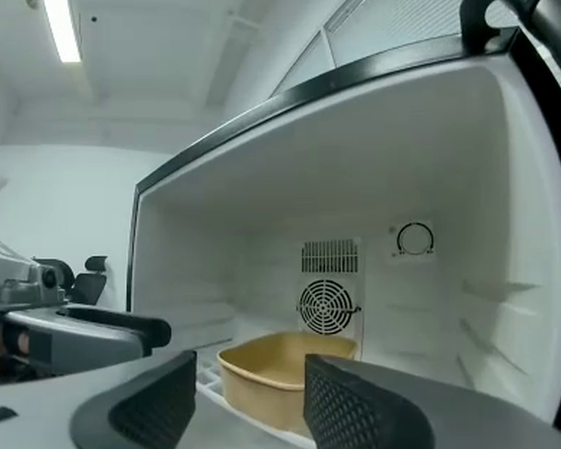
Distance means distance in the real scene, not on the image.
> how far away is pixel (311,252) from pixel (433,115)
About 0.256 m.
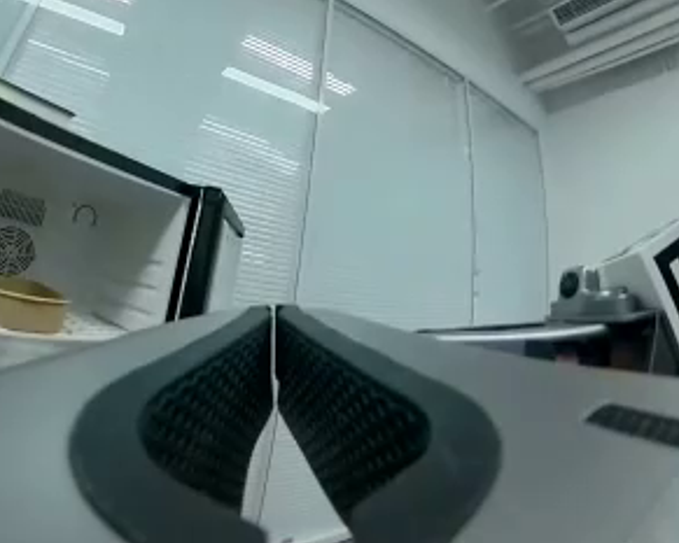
> how far away is pixel (38,245) from pixel (318,457)
About 0.619 m.
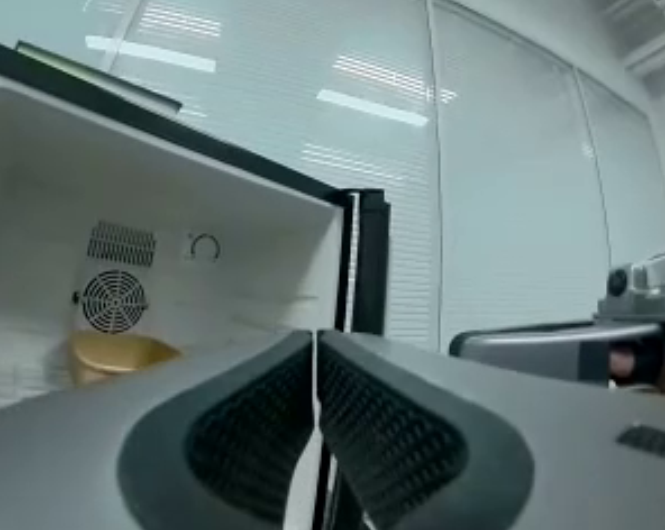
> how far away is pixel (194,52) from pixel (470,382)
About 1.058 m.
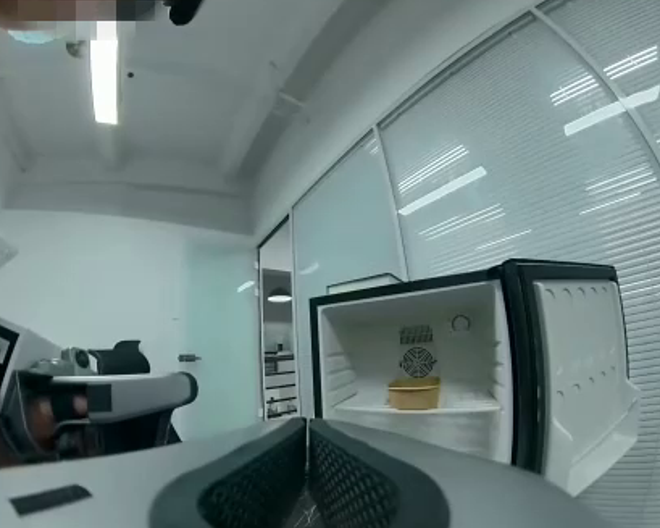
> how far away is pixel (146,270) from pixel (263,141)
About 1.922 m.
